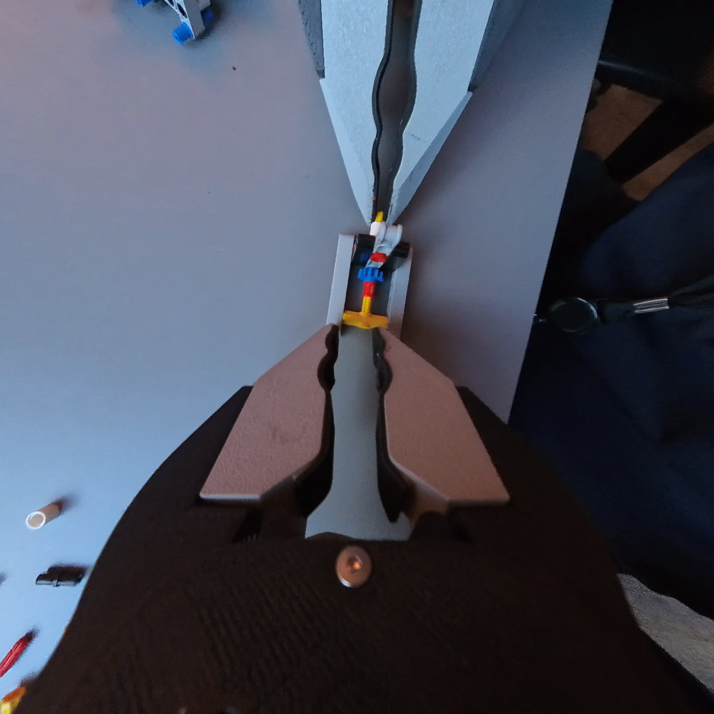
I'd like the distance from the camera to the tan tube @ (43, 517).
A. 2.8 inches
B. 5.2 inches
B.
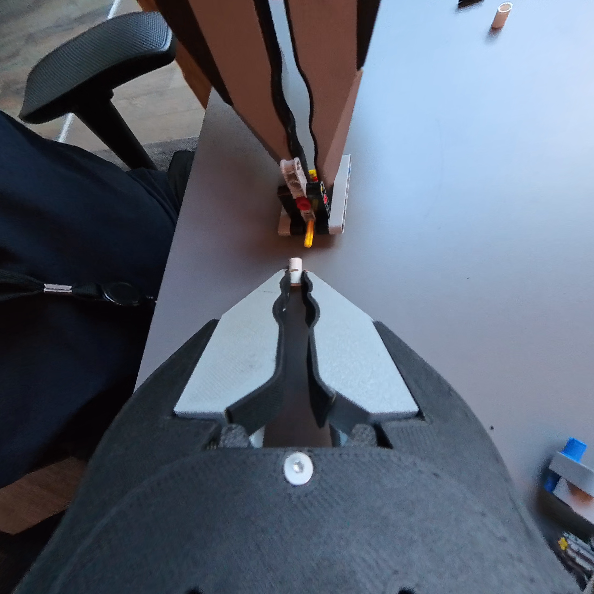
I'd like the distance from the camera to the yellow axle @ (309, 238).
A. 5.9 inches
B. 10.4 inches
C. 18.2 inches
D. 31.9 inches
A.
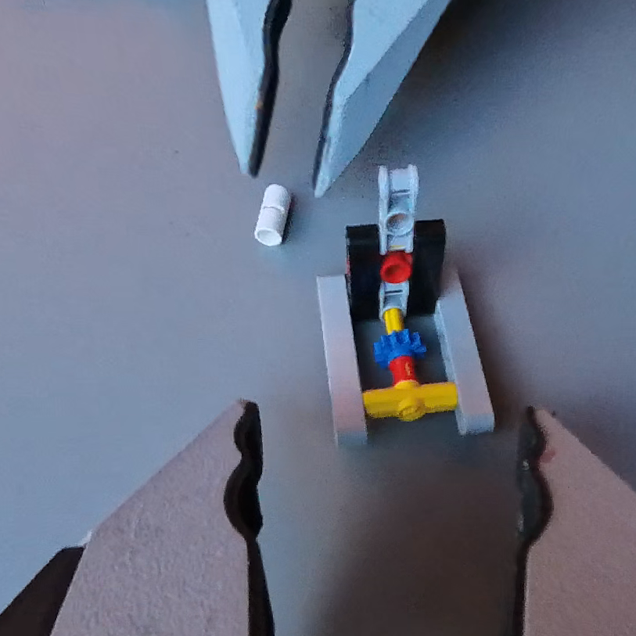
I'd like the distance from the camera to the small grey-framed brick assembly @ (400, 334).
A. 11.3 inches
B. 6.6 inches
B.
